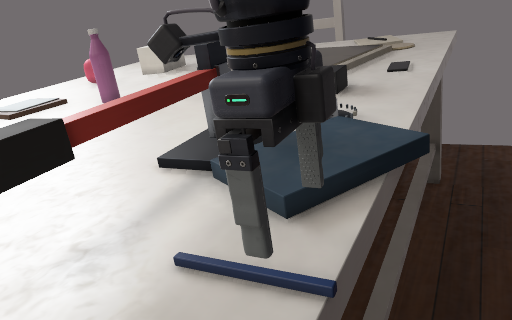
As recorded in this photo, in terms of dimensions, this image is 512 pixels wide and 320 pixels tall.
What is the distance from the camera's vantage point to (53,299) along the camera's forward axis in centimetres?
42.9

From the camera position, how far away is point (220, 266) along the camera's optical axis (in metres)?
0.421

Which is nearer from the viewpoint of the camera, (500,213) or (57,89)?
(500,213)

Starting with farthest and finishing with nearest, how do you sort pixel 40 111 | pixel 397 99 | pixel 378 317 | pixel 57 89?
pixel 57 89 → pixel 40 111 → pixel 378 317 → pixel 397 99

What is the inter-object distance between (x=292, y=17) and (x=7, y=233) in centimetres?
52.7

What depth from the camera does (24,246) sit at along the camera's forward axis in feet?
1.793

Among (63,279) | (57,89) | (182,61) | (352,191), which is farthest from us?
(182,61)

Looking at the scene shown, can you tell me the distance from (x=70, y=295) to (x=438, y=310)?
1.235 m

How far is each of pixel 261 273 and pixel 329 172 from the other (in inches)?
7.85

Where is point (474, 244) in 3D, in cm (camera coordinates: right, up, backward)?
(85.3, -33.0, -162.0)

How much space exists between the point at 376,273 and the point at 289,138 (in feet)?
3.376

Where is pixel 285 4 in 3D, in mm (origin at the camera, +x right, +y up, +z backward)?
(19, 102, -272)

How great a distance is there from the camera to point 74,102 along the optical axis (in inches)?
62.24

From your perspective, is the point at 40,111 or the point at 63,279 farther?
the point at 40,111

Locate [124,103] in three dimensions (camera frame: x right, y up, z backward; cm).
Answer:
(-17.8, 7.6, -56.2)

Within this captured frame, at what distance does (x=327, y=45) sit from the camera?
6.967ft

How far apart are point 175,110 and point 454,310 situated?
1.070 metres

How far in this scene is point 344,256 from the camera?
1.399 ft

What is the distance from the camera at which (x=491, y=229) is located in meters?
1.697

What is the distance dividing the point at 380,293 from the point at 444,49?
924 millimetres

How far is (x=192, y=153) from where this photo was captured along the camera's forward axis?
29.29 inches

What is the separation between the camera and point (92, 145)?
0.967m

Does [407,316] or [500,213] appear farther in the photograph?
[500,213]
